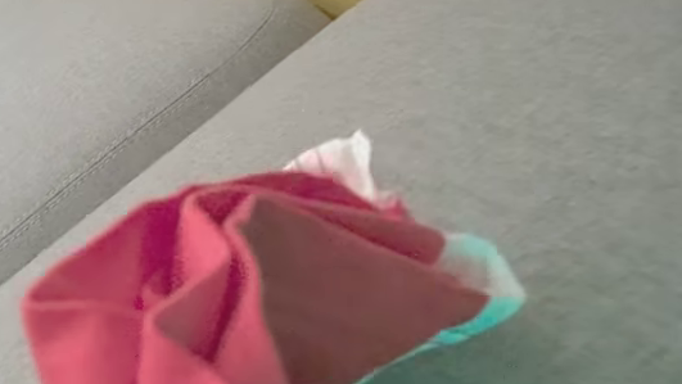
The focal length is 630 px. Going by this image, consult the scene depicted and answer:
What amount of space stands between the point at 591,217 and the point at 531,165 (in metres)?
0.028

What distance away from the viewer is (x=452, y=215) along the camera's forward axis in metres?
0.196

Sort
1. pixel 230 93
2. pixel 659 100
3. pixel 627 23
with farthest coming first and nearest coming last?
pixel 230 93 → pixel 627 23 → pixel 659 100

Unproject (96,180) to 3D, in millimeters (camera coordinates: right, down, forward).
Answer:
(-179, -11, 452)

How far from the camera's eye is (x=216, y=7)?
534mm

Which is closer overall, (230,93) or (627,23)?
(627,23)

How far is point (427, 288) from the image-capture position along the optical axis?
124 millimetres

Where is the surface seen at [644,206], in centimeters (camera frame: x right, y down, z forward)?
(7.0, 0.4, 17.5)

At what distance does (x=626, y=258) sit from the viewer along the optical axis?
16.5 centimetres

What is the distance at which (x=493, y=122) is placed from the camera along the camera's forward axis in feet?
0.734

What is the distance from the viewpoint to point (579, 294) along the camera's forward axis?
0.161 m

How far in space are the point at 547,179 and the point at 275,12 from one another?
1.204 feet

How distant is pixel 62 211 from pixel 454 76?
31.1 cm

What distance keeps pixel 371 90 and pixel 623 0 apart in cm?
8.7

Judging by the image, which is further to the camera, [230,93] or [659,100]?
[230,93]

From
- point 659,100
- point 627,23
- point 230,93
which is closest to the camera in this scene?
point 659,100

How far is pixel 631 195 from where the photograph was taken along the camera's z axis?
0.588 feet

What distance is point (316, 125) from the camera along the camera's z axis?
0.275m

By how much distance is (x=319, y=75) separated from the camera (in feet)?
1.031

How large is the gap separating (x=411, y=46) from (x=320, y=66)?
4.9cm

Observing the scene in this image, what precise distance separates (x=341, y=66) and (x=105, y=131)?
0.227 m

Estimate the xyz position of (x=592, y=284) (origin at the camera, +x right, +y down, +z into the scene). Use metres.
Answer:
(0.056, 0.022, 0.162)
